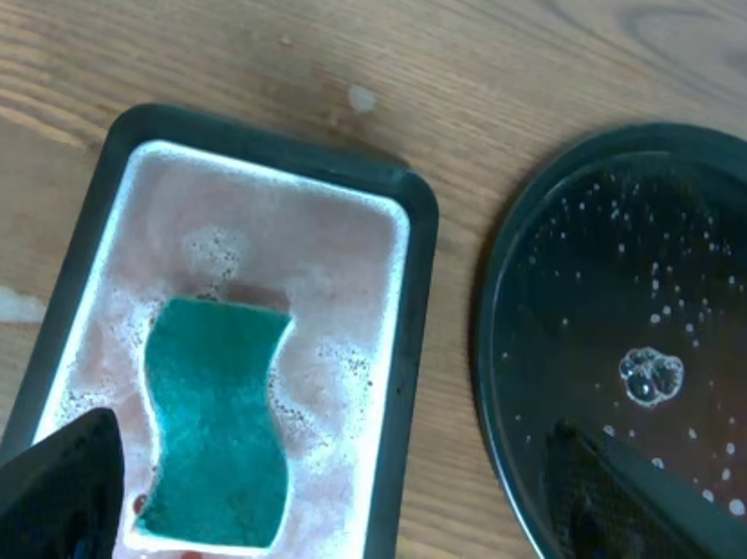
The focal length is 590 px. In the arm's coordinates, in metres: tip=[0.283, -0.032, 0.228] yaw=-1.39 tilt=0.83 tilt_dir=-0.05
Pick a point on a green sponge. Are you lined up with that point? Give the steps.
Green sponge: at (219, 424)
Going straight down, the gripper lands at: (228, 443)
Gap right in the image ≈ -0.004 m
Gap up in the image ≈ 0.009 m
Image right, in the arm's axes = (cos(yaw), sin(yaw)) = (cos(-1.39), sin(-1.39)) = (0.180, -0.984)
Image up, in the arm's axes = (-sin(yaw), cos(yaw)) = (0.984, 0.180)
Move = gap right * image right + gap up * image up = -0.004 * (0.180, -0.984) + 0.009 * (0.984, 0.180) = (0.008, 0.006) m
Goal = tip + move = (0.283, -0.032) + (0.008, 0.006) = (0.291, -0.026) m
Length of the move = sqrt(0.008^2 + 0.006^2) = 0.010 m
Lined up (within 0.02 m)? 0.010 < 0.02, so yes
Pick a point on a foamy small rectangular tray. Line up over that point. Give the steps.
Foamy small rectangular tray: at (278, 141)
Going straight down, the gripper lands at: (228, 443)
Gap right in the image ≈ 0.017 m
Gap up in the image ≈ 0.167 m
Image right, in the arm's axes = (cos(yaw), sin(yaw)) = (cos(-1.39), sin(-1.39)) = (0.180, -0.984)
Image up, in the arm's axes = (-sin(yaw), cos(yaw)) = (0.984, 0.180)
Move = gap right * image right + gap up * image up = 0.017 * (0.180, -0.984) + 0.167 * (0.984, 0.180) = (0.167, 0.013) m
Goal = tip + move = (0.283, -0.032) + (0.167, 0.013) = (0.450, -0.019) m
Length of the move = sqrt(0.167^2 + 0.013^2) = 0.168 m
Lined up to begin with (within 0.02 m)? 0.168 >= 0.02, so no
